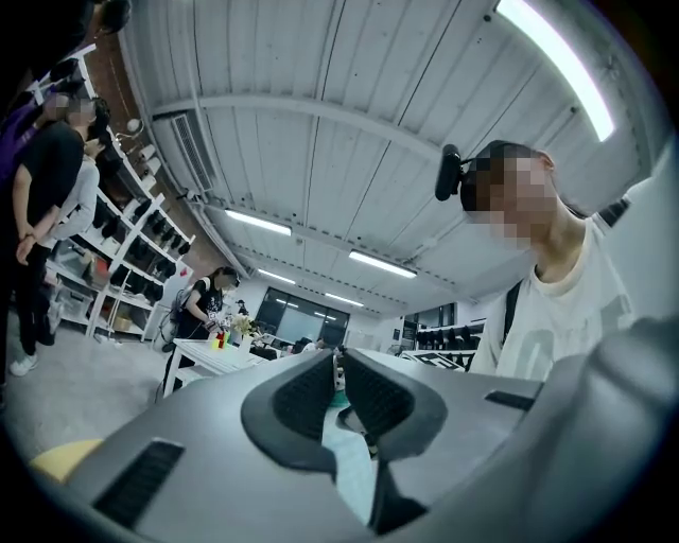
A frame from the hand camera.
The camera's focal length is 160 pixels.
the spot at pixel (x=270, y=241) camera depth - 11.8 feet
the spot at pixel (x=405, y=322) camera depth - 14.7 feet
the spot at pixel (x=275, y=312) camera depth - 15.5 feet
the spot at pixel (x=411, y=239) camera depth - 7.9 feet
